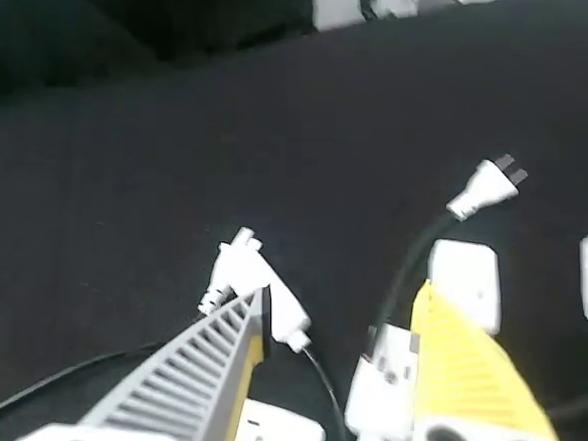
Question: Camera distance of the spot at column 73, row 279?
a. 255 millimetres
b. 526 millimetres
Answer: a

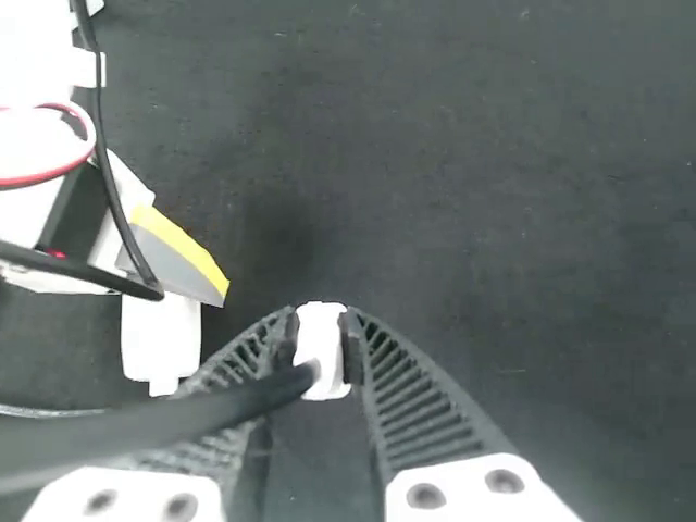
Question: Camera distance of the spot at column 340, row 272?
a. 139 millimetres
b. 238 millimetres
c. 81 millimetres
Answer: b

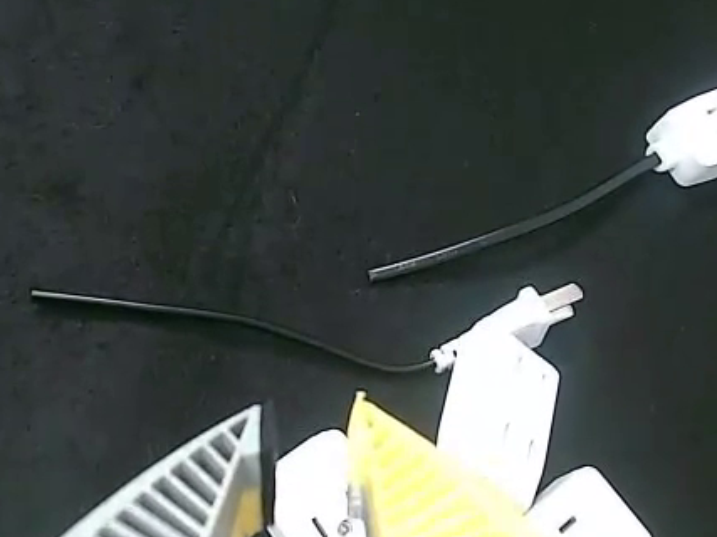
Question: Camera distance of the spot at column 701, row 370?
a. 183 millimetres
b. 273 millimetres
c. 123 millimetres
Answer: b

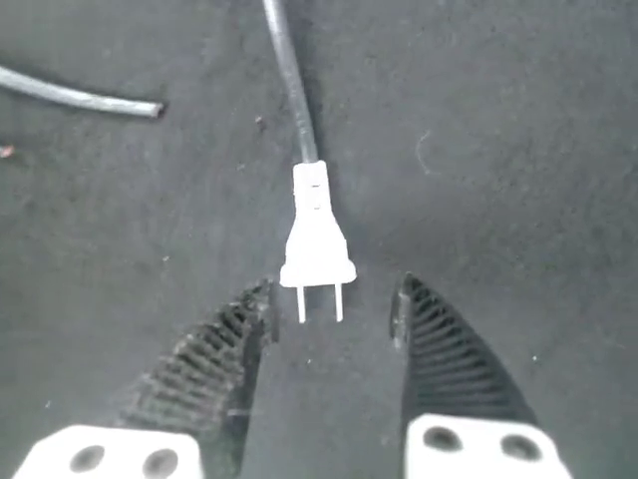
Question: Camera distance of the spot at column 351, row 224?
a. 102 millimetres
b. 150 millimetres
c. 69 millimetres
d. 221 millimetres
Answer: b

